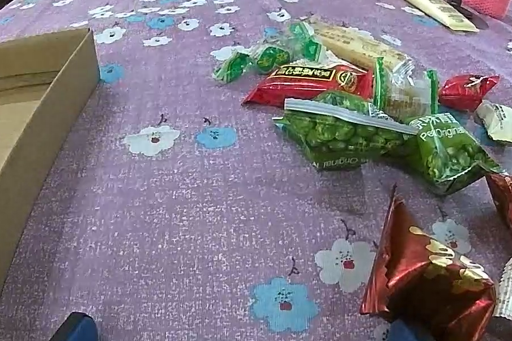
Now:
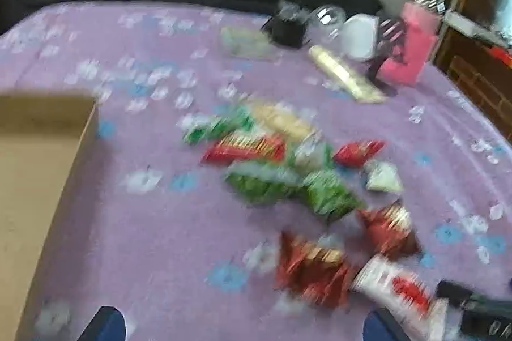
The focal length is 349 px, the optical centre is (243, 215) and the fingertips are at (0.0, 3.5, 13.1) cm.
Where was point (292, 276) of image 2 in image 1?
[395, 298]
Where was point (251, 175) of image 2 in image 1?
[325, 117]
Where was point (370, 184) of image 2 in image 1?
[493, 136]
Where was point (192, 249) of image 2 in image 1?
[227, 246]
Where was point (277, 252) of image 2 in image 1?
[371, 253]
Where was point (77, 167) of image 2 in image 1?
[55, 123]
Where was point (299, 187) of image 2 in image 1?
[403, 137]
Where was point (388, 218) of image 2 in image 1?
out of view
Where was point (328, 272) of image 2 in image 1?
[464, 297]
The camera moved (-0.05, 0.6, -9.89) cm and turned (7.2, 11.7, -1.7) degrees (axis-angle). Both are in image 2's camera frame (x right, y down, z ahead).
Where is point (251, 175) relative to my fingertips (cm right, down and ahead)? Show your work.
In image 1: (325, 117)
Lens distortion: too large to triangulate
Depth: about 23.2 cm
Right of the camera = (x - centre x) * depth / focal length = (251 - 243) * 23.2 / 349 = 0.5 cm
Down from the camera = (y - centre y) * depth / focal length = (175 - 215) * 23.2 / 349 = -2.7 cm
Offset = (right, down, depth) - fingertips = (0.5, -2.7, 23.2) - (0.0, 3.5, 13.1) = (0.5, -6.2, 10.1) cm
Between the fingers? no
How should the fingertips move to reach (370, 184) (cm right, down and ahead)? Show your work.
In image 1: (493, 136)
Lens distortion: too large to triangulate
Depth: about 29.1 cm
Right of the camera: about 11.1 cm
Down from the camera: about -2.7 cm
Offset = (right, down, depth) - fingertips = (11.1, -2.7, 29.1) - (0.0, 3.5, 13.1) = (11.1, -6.2, 16.0) cm
Between the fingers? no
